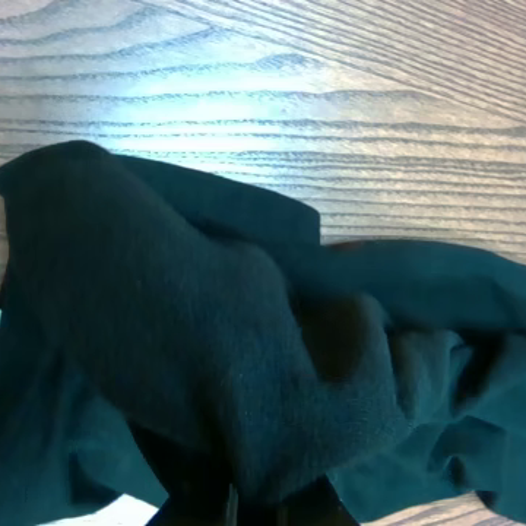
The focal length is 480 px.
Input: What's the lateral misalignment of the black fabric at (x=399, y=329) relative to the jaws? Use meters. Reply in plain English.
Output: For the black fabric at (x=399, y=329): 0.09 m right.
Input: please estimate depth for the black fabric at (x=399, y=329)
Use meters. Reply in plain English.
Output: It's 0.31 m away.
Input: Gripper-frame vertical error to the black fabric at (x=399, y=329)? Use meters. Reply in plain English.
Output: It's 0.10 m down.
